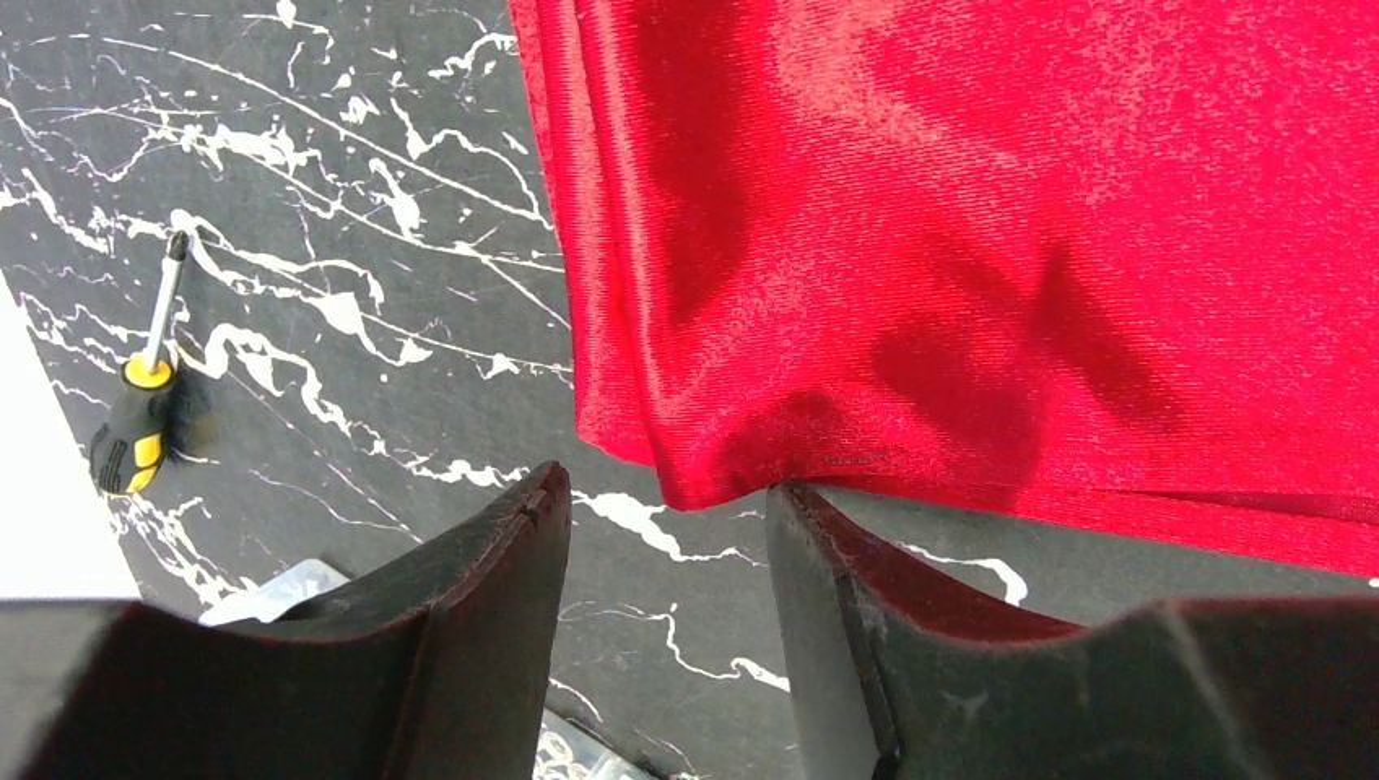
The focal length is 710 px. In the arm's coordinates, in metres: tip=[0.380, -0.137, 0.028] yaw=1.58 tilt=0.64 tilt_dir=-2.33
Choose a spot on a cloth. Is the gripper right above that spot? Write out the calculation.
Cloth: pixel (970, 231)
Spot straight below the gripper: (665, 480)
Gap right in the picture ≈ 0.050 m
Gap up in the picture ≈ 0.057 m
Picture right, in the arm's axes = (cos(yaw), sin(yaw)) = (cos(1.58), sin(1.58)) = (-0.009, 1.000)
Picture up, in the arm's axes = (-sin(yaw), cos(yaw)) = (-1.000, -0.009)
Move = gap right × picture right + gap up × picture up = 0.050 × (-0.009, 1.000) + 0.057 × (-1.000, -0.009) = (-0.057, 0.049) m
Goal = tip + move = (0.380, -0.137) + (-0.057, 0.049) = (0.323, -0.088) m
Distance to move = √((-0.057)² + 0.049²) = 0.075 m
Lined up (within 0.02 m)? 0.075 ≥ 0.02, so no
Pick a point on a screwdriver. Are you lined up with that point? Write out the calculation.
Screwdriver: pixel (127, 442)
Spot straight below the gripper: (665, 480)
Gap right in the picture ≈ -0.257 m
Gap up in the picture ≈ -0.062 m (measured parallel to the ground, though from here the point appears above the landing spot)
Picture right, in the arm's axes = (cos(yaw), sin(yaw)) = (cos(1.58), sin(1.58)) = (-0.009, 1.000)
Picture up, in the arm's axes = (-sin(yaw), cos(yaw)) = (-1.000, -0.009)
Move = gap right × picture right + gap up × picture up = -0.257 × (-0.009, 1.000) + (-0.062) × (-1.000, -0.009) = (0.064, -0.256) m
Goal = tip + move = (0.380, -0.137) + (0.064, -0.256) = (0.444, -0.393) m
Distance to move = √(0.064² + (-0.256)²) = 0.264 m
Lined up (within 0.02 m)? 0.264 ≥ 0.02, so no
